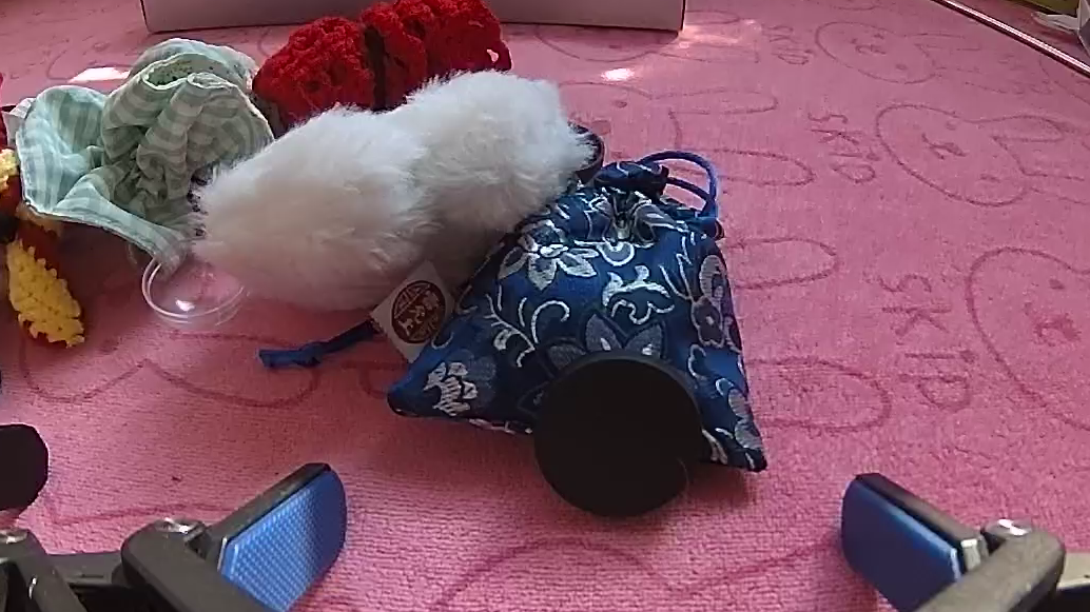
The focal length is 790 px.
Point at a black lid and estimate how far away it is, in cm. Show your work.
Position in the image: (618, 437)
Opposite edges: (534, 434), (701, 434)
Size in the image = 701 - 534 = 167 px
Actual size ≈ 3.2 cm
Distance = focal length * actual size / size in the image = 790 * 3.2 / 167 = 15.1 cm
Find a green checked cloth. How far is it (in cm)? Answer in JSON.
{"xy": [120, 161], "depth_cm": 20.1}
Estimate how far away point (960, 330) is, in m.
0.20
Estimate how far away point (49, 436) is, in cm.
16.2
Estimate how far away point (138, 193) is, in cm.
20.0
